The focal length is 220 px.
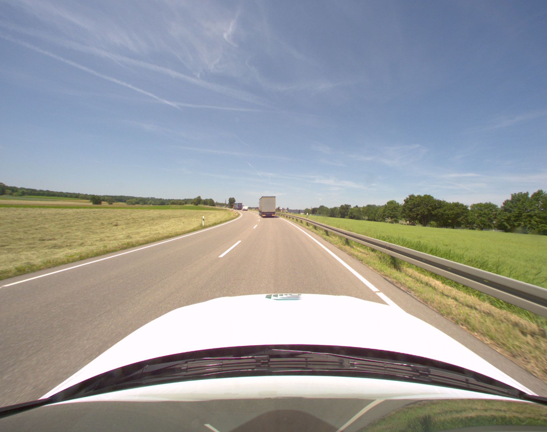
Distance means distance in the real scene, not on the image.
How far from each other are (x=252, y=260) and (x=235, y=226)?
1470 cm

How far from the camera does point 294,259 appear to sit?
6.79m

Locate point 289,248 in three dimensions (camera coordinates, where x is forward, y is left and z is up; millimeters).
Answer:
(8901, -656, -1266)

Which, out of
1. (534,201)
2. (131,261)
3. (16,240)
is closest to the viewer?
(131,261)

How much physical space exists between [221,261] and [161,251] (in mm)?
3418

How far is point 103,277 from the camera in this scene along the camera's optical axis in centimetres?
539

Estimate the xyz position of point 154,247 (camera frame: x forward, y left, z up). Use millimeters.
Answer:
(9797, 5125, -1344)

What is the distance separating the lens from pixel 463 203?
7494 centimetres

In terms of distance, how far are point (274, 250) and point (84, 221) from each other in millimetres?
36130

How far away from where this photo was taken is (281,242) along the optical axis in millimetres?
10564

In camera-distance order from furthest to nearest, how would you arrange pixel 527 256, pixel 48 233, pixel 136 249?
pixel 48 233, pixel 527 256, pixel 136 249

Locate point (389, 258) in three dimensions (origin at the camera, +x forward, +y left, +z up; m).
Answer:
(5.68, -3.01, -1.08)

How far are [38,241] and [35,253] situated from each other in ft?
16.8

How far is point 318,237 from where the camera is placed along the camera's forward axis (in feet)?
39.7

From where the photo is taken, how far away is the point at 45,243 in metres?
16.8

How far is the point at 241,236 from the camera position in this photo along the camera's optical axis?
13.1 metres

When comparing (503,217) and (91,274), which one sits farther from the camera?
(503,217)

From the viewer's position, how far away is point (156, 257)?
7.65m

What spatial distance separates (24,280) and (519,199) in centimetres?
11766

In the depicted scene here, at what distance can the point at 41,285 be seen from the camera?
4.89 metres

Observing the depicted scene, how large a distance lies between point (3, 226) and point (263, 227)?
27.8 metres

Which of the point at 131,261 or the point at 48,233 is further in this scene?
the point at 48,233

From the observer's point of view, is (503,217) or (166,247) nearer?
(166,247)
